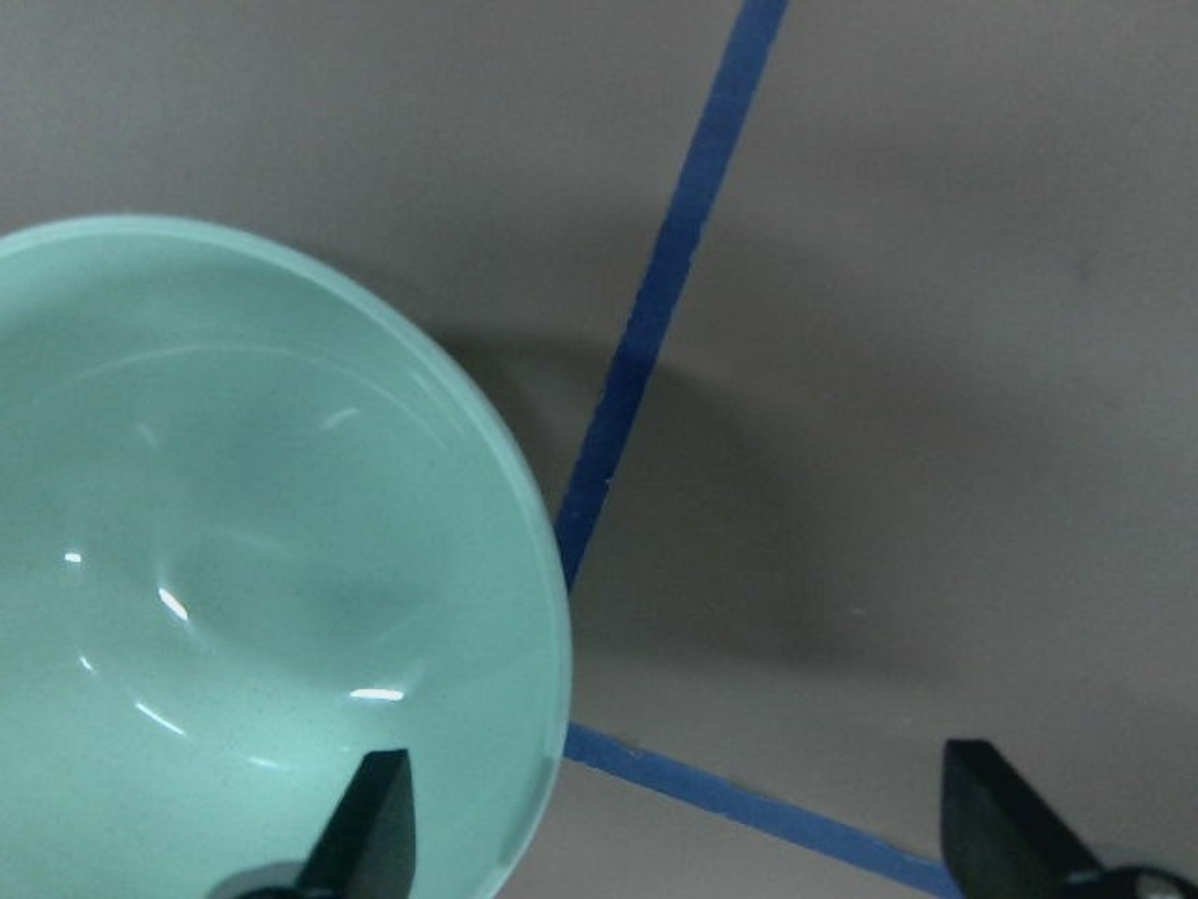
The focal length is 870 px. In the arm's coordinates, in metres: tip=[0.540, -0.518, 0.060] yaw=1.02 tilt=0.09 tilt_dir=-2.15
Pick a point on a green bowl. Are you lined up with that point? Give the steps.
Green bowl: at (281, 570)
Spot straight below the gripper: (676, 660)
Offset right in the picture ≈ -0.096 m
Offset up in the picture ≈ 0.026 m
Picture right, in the arm's axes = (cos(yaw), sin(yaw)) = (cos(1.02), sin(1.02)) = (0.523, 0.852)
Picture up, in the arm's axes = (-sin(yaw), cos(yaw)) = (-0.852, 0.523)
Move = offset right × picture right + offset up × picture up = -0.096 × (0.523, 0.852) + 0.026 × (-0.852, 0.523) = (-0.072, -0.068) m
Goal = tip + move = (0.540, -0.518) + (-0.072, -0.068) = (0.468, -0.586) m
Length of the move = √((-0.072)² + (-0.068)²) = 0.099 m
Lined up (within 0.02 m)? 0.099 ≥ 0.02, so no
